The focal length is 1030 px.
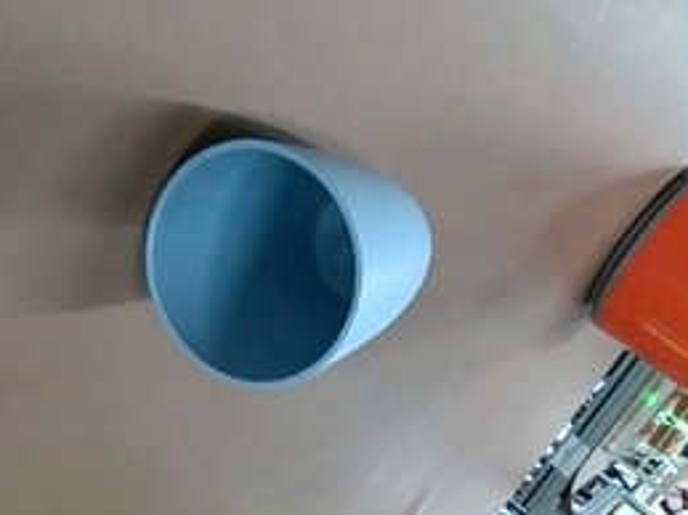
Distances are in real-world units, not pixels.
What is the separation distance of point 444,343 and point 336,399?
5.33 inches

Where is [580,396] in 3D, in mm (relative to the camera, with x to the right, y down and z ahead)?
(324, 194, 1419)

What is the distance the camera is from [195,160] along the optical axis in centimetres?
33.2

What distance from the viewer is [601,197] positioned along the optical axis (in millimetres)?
814

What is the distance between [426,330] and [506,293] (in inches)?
4.83

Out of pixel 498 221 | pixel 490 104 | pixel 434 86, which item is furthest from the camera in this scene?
pixel 498 221

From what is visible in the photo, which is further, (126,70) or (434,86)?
(434,86)

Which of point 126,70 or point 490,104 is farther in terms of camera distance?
point 490,104

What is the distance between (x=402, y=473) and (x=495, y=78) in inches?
18.11

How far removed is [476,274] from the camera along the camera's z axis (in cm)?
68.2

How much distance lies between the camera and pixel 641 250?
970 millimetres

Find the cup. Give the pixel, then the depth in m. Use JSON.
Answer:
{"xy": [282, 261], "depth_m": 0.402}

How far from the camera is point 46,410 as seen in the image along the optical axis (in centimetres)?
36.2

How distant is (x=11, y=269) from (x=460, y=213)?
323mm

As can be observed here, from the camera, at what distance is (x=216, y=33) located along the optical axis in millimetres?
313

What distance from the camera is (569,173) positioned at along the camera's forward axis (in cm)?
70.4

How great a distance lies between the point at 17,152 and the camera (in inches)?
10.84

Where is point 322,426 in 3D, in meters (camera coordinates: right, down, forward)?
(-0.013, 0.104, 0.623)
